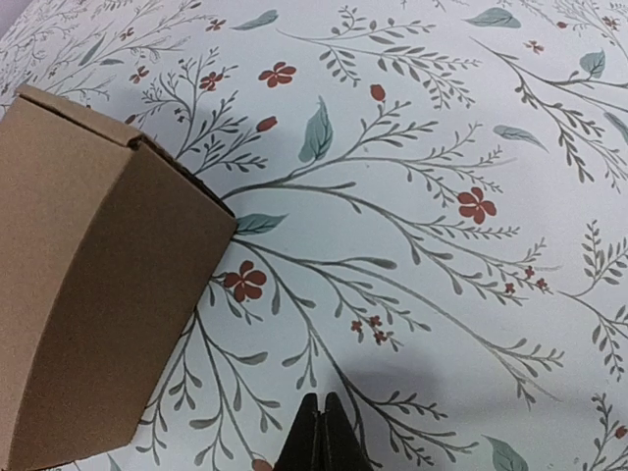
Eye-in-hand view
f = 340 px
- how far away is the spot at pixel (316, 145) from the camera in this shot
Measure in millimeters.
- 130 mm.
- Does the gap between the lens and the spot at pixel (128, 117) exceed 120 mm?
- Yes.
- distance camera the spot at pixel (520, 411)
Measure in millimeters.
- 88 mm.
